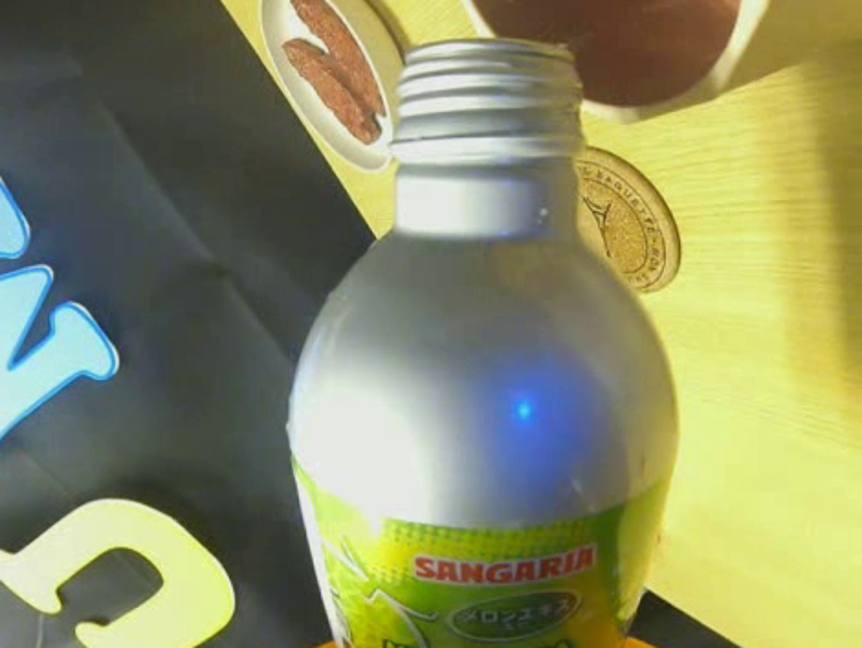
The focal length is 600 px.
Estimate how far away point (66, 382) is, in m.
0.606
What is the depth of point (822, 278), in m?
0.228
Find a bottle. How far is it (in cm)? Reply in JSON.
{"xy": [486, 401], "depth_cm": 7.4}
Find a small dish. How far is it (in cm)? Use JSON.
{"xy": [283, 24], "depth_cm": 38.0}
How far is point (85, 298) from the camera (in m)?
0.590
